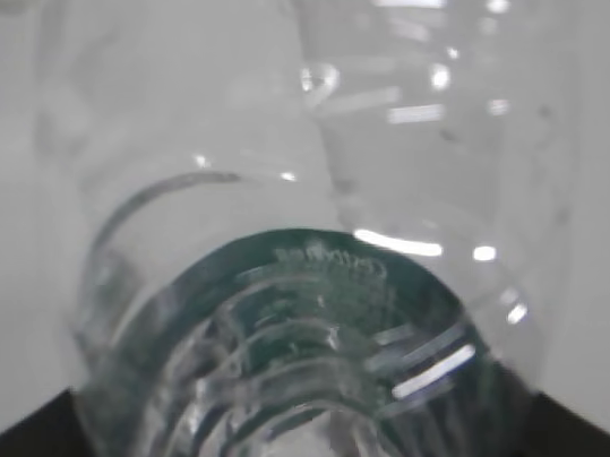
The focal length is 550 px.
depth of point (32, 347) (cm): 26.0
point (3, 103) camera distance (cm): 27.8
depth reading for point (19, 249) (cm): 26.8
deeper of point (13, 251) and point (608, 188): point (608, 188)
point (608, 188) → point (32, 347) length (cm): 32.4
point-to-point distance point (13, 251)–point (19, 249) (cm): 0.3
